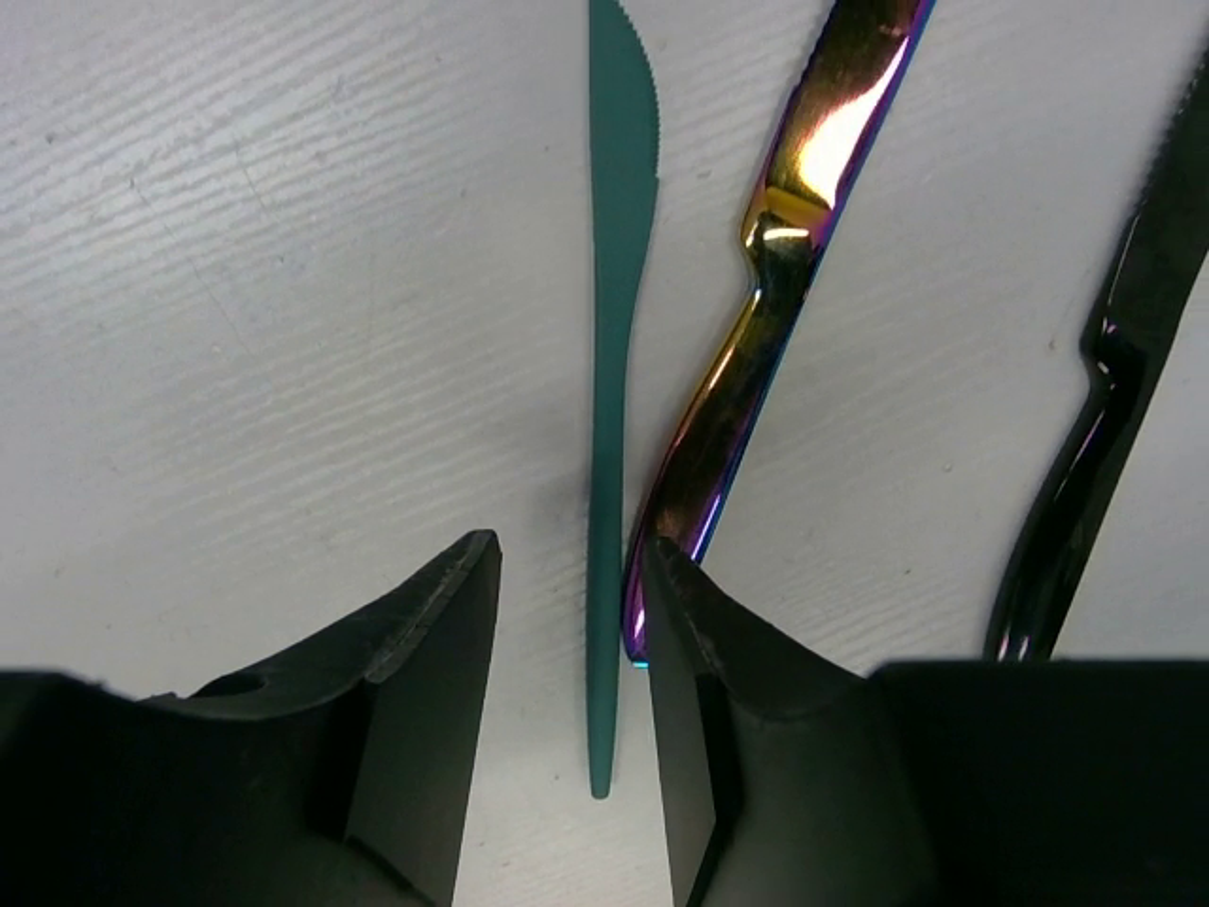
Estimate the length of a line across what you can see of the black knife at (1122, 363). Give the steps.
True span ≈ 2.0 cm
Endpoints: (1081, 348), (1159, 377)
Apparent span = √((1159 − 1081)² + (377 − 348)²) = 83 px
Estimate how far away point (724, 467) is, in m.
0.17
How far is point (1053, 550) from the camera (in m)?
0.18
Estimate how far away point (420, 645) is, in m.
0.09
